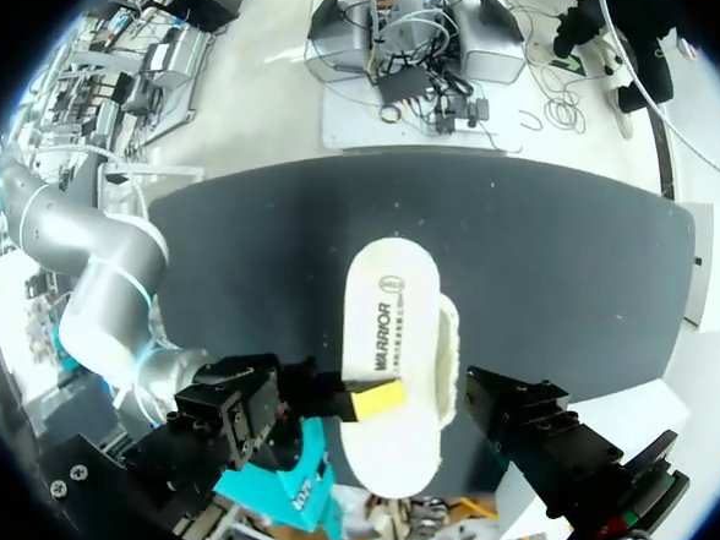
Compute the depth of the insole at pixel x=387, y=323 in camera coordinates.
17.7 cm
Estimate the distance between the camera and the shoe at pixel x=452, y=349.
27.2 cm
Find the depth of pixel x=434, y=258.
31.3 cm
Who's closer to the camera, pixel x=535, y=158 or pixel x=456, y=274?
Pixel x=456, y=274
Is pixel x=170, y=283 more remote from the camera than pixel x=427, y=268? Return a boolean.
True
